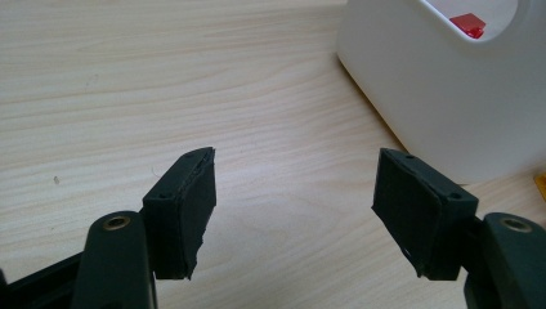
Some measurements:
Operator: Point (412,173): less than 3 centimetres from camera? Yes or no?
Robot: no
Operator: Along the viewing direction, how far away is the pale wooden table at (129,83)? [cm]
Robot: 20 centimetres
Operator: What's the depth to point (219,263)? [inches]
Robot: 6 inches
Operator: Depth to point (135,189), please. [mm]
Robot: 160 millimetres
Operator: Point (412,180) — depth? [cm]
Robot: 8 centimetres
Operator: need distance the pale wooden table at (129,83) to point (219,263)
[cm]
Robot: 15 centimetres
